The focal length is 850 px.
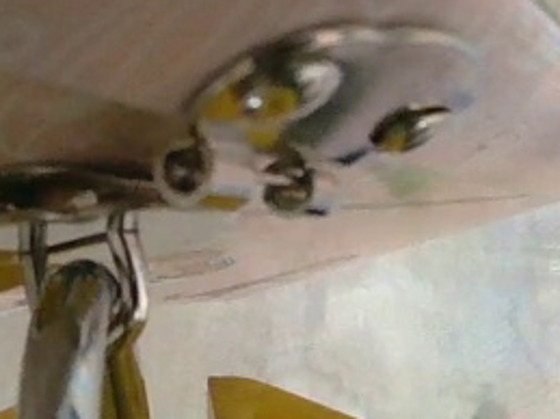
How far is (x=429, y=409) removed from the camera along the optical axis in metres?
0.44

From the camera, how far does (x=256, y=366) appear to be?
0.958 feet

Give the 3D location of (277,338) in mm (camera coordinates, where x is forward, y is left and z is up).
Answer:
(305, 2, -44)

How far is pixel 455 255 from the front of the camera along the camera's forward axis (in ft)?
1.58

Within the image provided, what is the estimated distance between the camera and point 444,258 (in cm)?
46.6

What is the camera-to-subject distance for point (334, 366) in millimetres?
346

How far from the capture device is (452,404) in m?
0.47

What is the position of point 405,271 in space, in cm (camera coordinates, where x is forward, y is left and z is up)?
(41.7, -5.7, -2.7)

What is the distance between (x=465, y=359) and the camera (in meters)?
0.49

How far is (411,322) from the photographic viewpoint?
42.1 centimetres

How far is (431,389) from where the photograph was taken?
1.452ft
